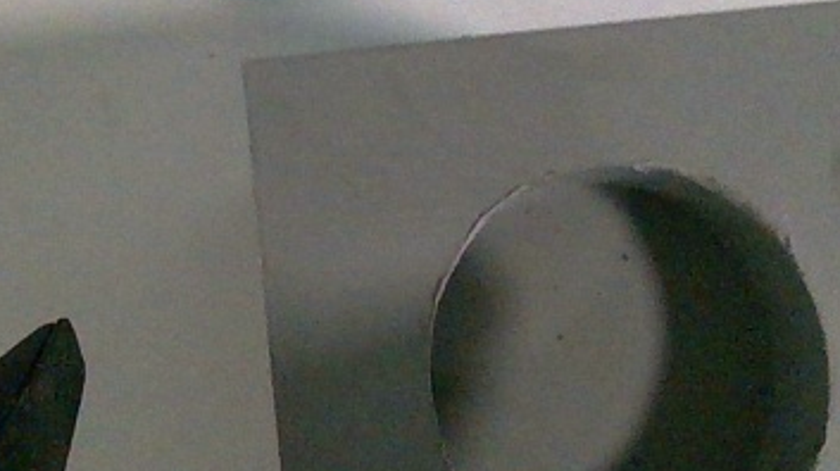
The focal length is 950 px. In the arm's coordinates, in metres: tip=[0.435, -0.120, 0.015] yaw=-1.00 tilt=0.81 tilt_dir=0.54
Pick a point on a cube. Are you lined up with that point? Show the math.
Cube: pixel (389, 241)
Where the gripper would land if lowered straight down: (426, 343)
Gap right in the image ~ -0.005 m
Gap up in the image ~ 0.013 m
Image right, in the arm's axes = (cos(yaw), sin(yaw)) = (cos(-1.00), sin(-1.00)) = (0.540, -0.841)
Image up, in the arm's axes = (-sin(yaw), cos(yaw)) = (0.841, 0.540)
Move = gap right * image right + gap up * image up = -0.005 * (0.540, -0.841) + 0.013 * (0.841, 0.540) = (0.008, 0.011) m
Goal = tip + move = (0.435, -0.120) + (0.008, 0.011) = (0.443, -0.109) m
Length of the move = sqrt(0.008**2 + 0.011**2) = 0.014 m
Lined up (within 0.02 m)? 0.014 < 0.02, so yes
